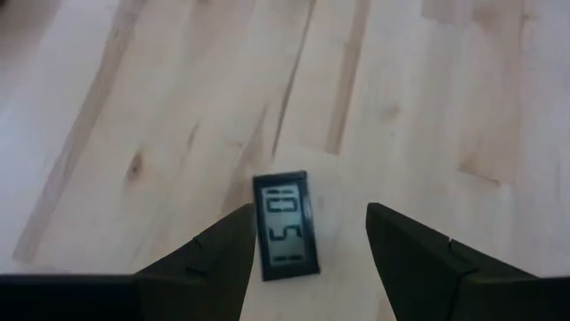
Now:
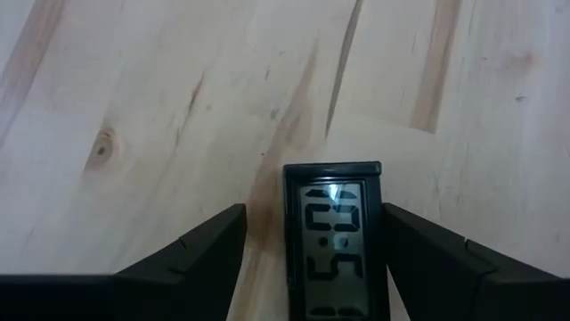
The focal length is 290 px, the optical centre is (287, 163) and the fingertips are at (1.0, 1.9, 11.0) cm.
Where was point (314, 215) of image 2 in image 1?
[271, 204]
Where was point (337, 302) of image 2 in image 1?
[288, 252]
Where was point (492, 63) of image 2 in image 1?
[375, 111]
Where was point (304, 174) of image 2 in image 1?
[265, 180]
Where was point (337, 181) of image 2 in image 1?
[283, 183]
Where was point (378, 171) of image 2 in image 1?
[305, 176]
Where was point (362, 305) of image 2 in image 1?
[302, 253]
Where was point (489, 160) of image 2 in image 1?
[373, 171]
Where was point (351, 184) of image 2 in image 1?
[291, 184]
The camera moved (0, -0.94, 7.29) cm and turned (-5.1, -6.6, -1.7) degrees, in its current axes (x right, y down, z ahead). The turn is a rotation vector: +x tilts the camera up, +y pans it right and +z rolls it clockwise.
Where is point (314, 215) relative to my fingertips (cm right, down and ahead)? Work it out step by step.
In image 1: (271, 204)
Lens distortion: small
With the camera's turn undone = (271, 204) rotated by (5.1, 6.6, 1.7) degrees = (304, 178)
Disparity in y = 178 - 215 = -37 px
Pixels from centre = 178 - 163 = 15 px
Depth = (focal length · move down - pixels from centre · move ahead) / disparity = (290 · (-0.94) - 15 · 7.29) / (-37) = (-272.6 - 109.35) / (-37) = -381.95 / (-37) = 10.3 cm
Right of the camera = (x - centre x) · depth / focal length = (314 - 287) · 10.3 / 290 = 1.0 cm
Down from the camera = (y - centre y) · depth / focal length = (215 - 163) · 10.3 / 290 = 1.8 cm
Offset = (right, down, depth) - fingertips = (1.0, 1.8, 10.3) - (1.0, 1.9, 11.0) = (0.0, -0.1, -0.7) cm
Between the fingers? yes
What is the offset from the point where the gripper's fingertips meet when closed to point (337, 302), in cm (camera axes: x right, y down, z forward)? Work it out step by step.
In image 1: (288, 252)
Lens distortion: small
With the camera's turn undone = (288, 252) rotated by (5.1, 6.6, 1.7) degrees = (319, 225)
Disparity in y = 225 - 302 = -77 px
Pixels from centre = 225 - 163 = 62 px
Depth = (focal length · move down - pixels from centre · move ahead) / disparity = (290 · (-0.94) - 62 · 7.29) / (-77) = (-272.6 - 451.98) / (-77) = -724.58 / (-77) = 9.4 cm
Right of the camera = (x - centre x) · depth / focal length = (337 - 287) · 9.4 / 290 = 1.6 cm
Down from the camera = (y - centre y) · depth / focal length = (302 - 163) · 9.4 / 290 = 4.5 cm
Offset = (right, down, depth) - fingertips = (1.6, 4.5, 9.4) - (1.0, 1.9, 11.0) = (0.6, 2.6, -1.6) cm
Between the fingers? no
